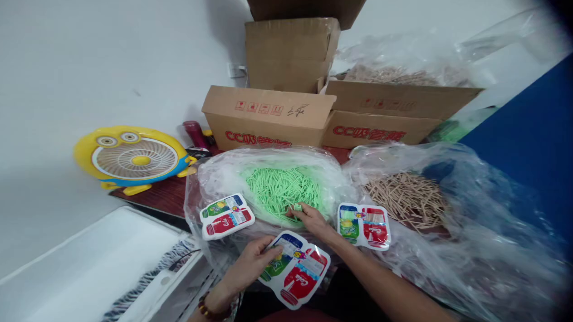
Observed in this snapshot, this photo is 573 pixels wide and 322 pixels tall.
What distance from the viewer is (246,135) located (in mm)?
569

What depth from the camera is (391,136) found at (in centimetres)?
70.6

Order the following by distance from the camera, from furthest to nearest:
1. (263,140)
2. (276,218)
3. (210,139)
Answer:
(210,139) > (263,140) > (276,218)

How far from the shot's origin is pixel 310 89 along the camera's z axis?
2.560 ft

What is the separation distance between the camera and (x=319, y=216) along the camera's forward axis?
36.1 centimetres

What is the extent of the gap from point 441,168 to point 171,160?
0.96 m

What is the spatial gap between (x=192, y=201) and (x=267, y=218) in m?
0.27

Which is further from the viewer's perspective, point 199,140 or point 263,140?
point 199,140

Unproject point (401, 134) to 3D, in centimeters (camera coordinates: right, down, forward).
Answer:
(52.7, -16.3, 69.2)

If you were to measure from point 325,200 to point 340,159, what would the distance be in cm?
36.2

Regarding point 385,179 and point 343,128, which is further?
point 343,128

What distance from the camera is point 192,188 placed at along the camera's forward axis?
45.5 centimetres

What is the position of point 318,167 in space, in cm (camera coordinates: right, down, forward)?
(9.8, 2.6, 44.6)

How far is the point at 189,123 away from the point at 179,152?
8.34 inches

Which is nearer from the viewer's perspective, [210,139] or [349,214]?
[349,214]

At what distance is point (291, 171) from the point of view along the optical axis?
20.99 inches

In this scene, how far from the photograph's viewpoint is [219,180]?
18.07 inches

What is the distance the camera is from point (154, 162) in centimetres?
44.8

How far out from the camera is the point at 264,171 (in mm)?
520

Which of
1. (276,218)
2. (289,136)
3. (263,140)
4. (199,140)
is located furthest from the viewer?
(199,140)

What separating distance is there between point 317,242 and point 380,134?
2.167 feet

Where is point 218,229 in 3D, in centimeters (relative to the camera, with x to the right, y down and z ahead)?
(-18.4, 24.7, 37.3)

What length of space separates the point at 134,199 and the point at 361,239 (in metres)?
0.73
